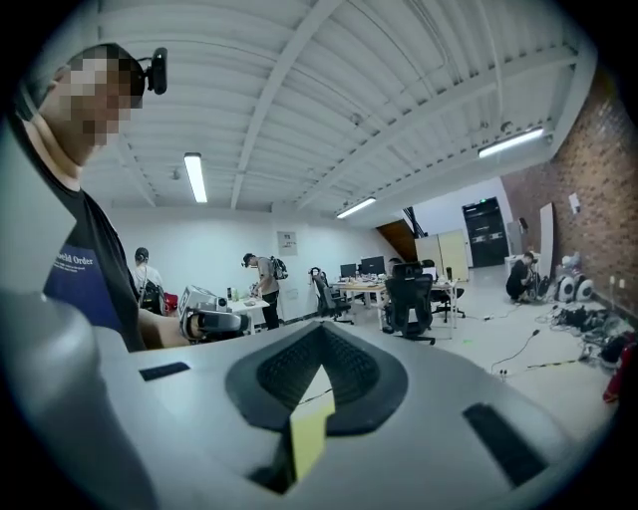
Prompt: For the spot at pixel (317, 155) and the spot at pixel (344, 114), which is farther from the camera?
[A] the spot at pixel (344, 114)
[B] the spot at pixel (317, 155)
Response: [B] the spot at pixel (317, 155)

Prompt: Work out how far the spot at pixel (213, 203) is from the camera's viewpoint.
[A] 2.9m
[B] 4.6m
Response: [A] 2.9m

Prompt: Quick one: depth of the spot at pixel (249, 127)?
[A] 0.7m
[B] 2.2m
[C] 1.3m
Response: [C] 1.3m

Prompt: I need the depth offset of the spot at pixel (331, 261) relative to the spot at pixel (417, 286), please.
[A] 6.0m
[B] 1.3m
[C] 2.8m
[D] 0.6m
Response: [C] 2.8m

